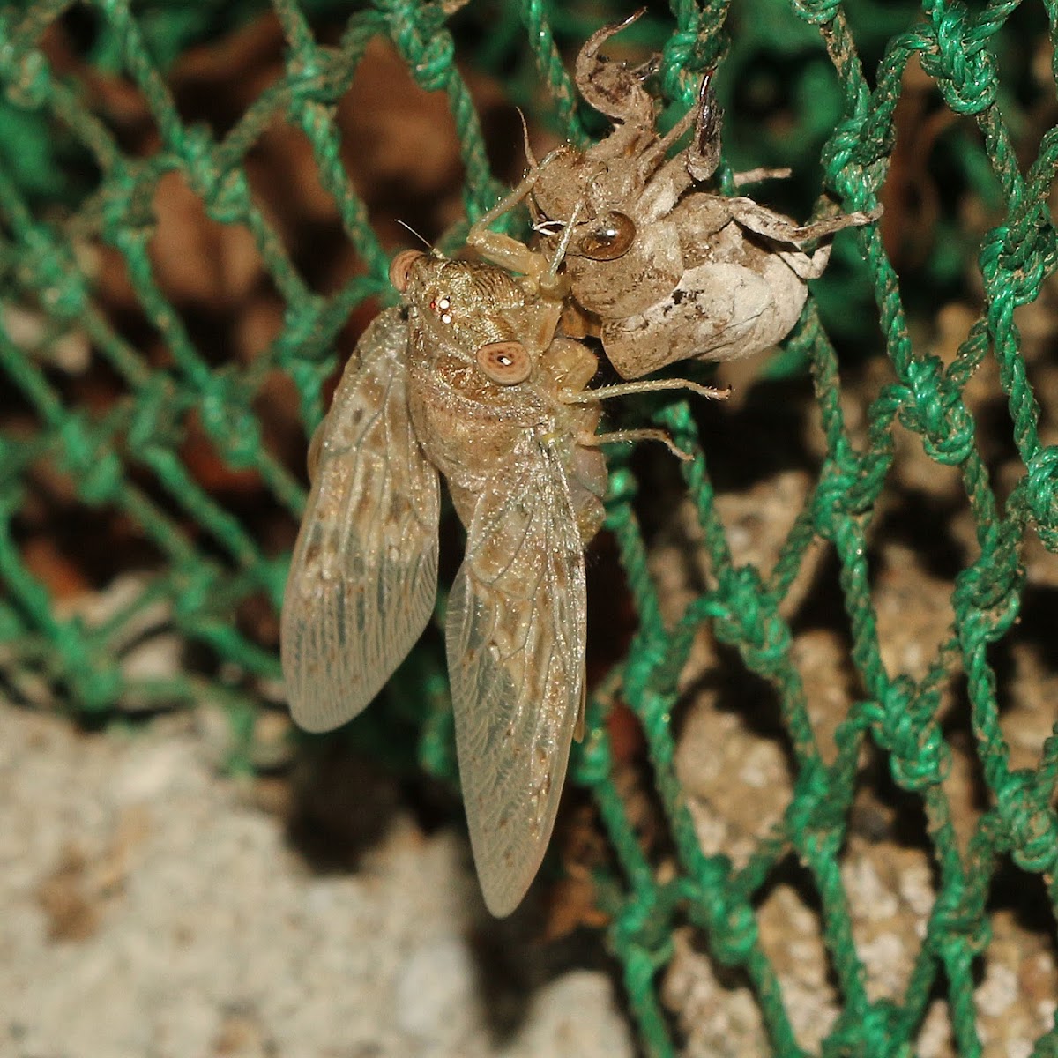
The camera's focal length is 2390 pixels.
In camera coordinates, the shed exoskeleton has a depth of 124 mm.
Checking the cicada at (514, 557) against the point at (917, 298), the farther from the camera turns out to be the point at (917, 298).
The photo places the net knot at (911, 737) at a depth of 135 mm.
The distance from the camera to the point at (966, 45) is 121 mm.
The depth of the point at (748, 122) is 176 mm.
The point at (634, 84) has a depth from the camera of 124 mm.
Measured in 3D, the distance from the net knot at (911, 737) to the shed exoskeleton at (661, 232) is 33 mm.
